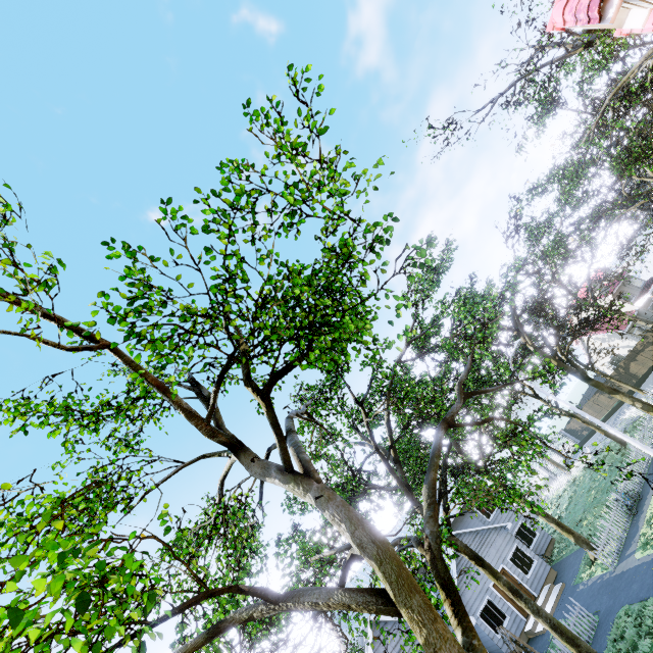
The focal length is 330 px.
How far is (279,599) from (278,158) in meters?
7.13

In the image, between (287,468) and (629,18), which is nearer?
(287,468)

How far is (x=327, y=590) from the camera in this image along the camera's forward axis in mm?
4852

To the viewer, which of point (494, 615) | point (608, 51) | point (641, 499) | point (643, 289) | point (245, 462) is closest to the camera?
point (245, 462)

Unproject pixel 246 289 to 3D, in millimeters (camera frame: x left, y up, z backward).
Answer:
(1403, 652, -5719)

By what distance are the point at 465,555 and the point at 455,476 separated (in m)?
2.88

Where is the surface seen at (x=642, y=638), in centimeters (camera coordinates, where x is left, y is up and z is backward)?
(-1062, -1049, -1098)

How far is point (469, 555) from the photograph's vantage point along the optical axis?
13.1 meters

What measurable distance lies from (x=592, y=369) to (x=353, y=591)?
1206 inches

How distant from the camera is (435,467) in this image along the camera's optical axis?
231 inches

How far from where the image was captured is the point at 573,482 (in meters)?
31.3

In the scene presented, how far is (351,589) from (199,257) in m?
5.47

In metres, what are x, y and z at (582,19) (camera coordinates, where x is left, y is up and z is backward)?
(-4.39, 5.26, -5.61)

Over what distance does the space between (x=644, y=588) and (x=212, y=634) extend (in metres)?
16.6

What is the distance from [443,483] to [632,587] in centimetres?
796

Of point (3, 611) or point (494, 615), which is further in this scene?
point (494, 615)

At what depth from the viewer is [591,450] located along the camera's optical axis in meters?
30.3

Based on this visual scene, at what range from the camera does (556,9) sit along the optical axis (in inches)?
244

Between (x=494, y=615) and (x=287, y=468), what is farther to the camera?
(x=494, y=615)

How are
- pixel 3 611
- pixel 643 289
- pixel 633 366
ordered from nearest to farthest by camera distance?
1. pixel 3 611
2. pixel 633 366
3. pixel 643 289

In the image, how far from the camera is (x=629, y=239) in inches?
1614

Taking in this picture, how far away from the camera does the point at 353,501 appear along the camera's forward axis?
15.0m

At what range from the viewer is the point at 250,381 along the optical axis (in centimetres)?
590
